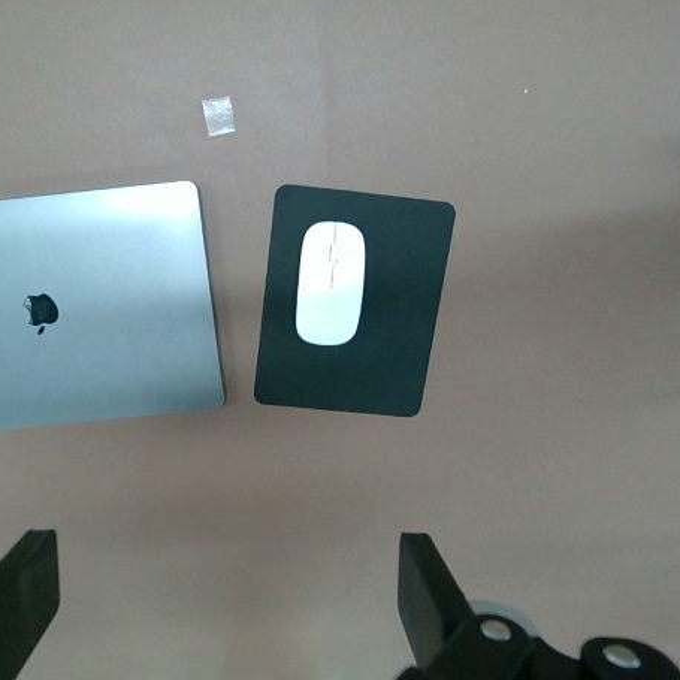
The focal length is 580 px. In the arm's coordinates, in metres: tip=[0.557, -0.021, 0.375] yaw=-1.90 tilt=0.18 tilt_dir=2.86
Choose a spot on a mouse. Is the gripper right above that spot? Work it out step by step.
Mouse: at (332, 245)
Where the gripper would land: (250, 284)
Error right in the image ~ 0.075 m
Error up in the image ~ 0.034 m
Image right, in the arm's axes = (cos(yaw), sin(yaw)) = (cos(-1.90), sin(-1.90)) = (-0.323, -0.946)
Image up, in the arm's axes = (-sin(yaw), cos(yaw)) = (0.946, -0.323)
Move = error right * image right + error up * image up = 0.075 * (-0.323, -0.946) + 0.034 * (0.946, -0.323) = (0.008, -0.082) m
Target = tip + move = (0.557, -0.021) + (0.008, -0.082) = (0.565, -0.103) m
Length of the move = sqrt(0.008**2 + (-0.082)**2) = 0.082 m
Lined up (within 0.02 m)? 0.082 >= 0.02, so no
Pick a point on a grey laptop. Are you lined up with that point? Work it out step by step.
Grey laptop: at (60, 307)
Where the gripper would land: (250, 284)
Error right in the image ~ -0.171 m
Error up in the image ~ -0.014 m
Image right, in the arm's axes = (cos(yaw), sin(yaw)) = (cos(-1.90), sin(-1.90)) = (-0.323, -0.946)
Image up, in the arm's axes = (-sin(yaw), cos(yaw)) = (0.946, -0.323)
Move = error right * image right + error up * image up = -0.171 * (-0.323, -0.946) + (-0.014) * (0.946, -0.323) = (0.042, 0.166) m
Target = tip + move = (0.557, -0.021) + (0.042, 0.166) = (0.599, 0.145) m
Length of the move = sqrt(0.042**2 + 0.166**2) = 0.171 m
Lined up (within 0.02 m)? 0.171 >= 0.02, so no
